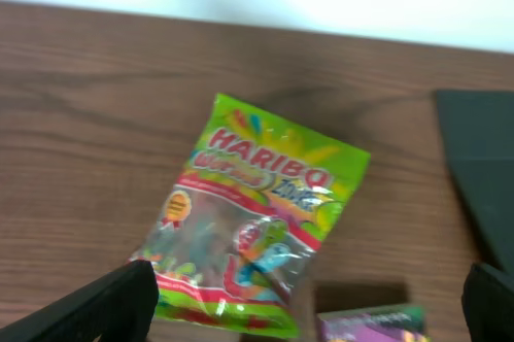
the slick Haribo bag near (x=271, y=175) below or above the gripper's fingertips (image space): above
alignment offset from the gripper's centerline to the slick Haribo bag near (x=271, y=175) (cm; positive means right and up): [-2.9, -5.7]
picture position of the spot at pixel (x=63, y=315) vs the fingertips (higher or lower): lower
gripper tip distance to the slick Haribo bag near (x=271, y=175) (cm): 17.8
